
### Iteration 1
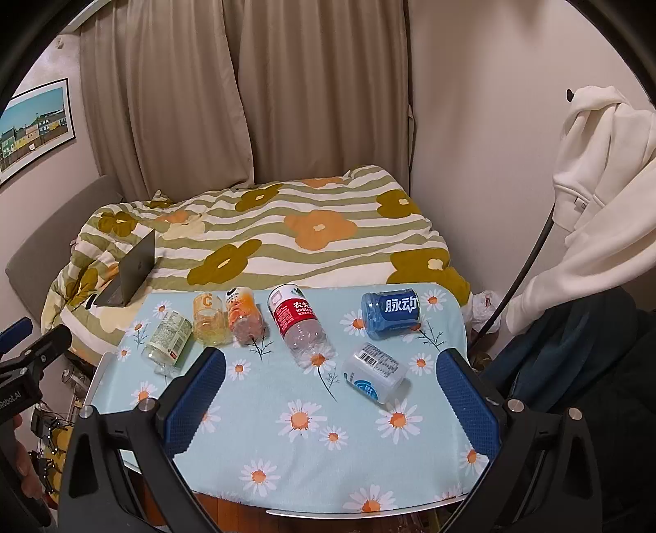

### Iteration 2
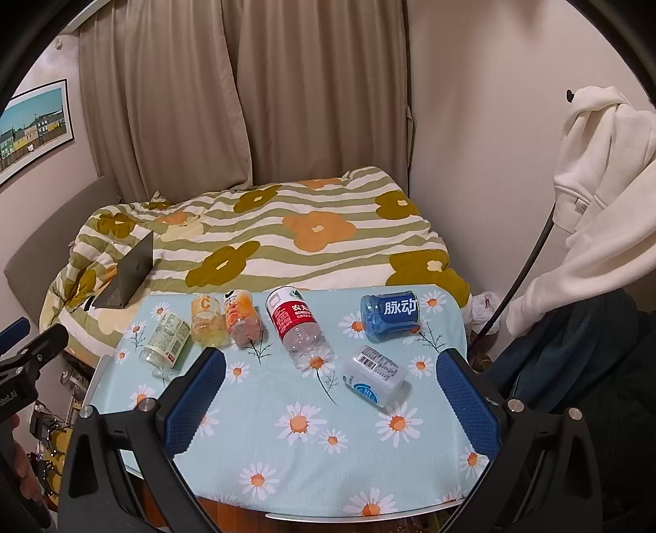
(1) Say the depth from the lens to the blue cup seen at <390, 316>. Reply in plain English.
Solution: It's roughly 373 mm from the lens.
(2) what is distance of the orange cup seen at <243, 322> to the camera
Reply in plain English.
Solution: That's 376 mm.
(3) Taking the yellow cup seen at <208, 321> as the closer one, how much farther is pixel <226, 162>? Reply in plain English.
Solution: Looks like 944 mm.
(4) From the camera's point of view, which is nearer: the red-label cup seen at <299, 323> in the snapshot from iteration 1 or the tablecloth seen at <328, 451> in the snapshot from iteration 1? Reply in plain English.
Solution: Pretty sure it's the tablecloth.
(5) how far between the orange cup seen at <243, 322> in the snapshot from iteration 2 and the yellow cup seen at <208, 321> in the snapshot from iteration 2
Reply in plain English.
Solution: That's roughly 66 mm.
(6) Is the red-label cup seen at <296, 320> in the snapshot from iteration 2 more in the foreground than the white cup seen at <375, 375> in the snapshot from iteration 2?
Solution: No.
